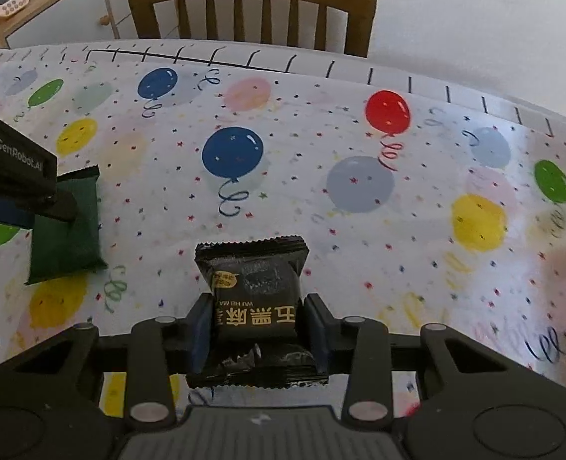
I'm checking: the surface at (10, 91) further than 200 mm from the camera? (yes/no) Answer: yes
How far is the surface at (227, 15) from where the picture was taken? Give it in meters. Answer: roughly 0.619 m
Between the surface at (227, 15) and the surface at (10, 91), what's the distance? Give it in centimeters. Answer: roughly 43.7 cm
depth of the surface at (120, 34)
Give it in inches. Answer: roughly 28.3 in
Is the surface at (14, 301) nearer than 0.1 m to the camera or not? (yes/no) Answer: no
